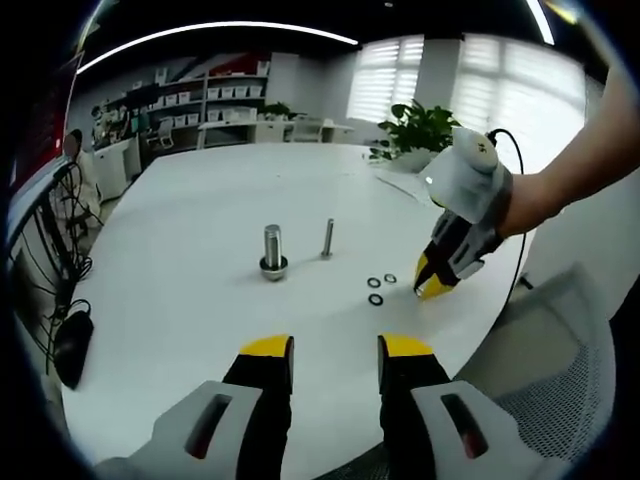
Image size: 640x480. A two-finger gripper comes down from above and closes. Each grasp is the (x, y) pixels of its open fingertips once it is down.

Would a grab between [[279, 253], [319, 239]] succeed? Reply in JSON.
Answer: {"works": false, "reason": "finger_hits_object"}

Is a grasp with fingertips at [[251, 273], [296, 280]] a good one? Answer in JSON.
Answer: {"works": false, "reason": "misses"}

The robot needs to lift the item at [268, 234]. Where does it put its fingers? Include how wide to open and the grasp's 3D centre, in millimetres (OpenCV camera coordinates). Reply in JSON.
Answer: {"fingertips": [[245, 253], [300, 250]], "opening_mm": 65, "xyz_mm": [-68, 10, 241]}

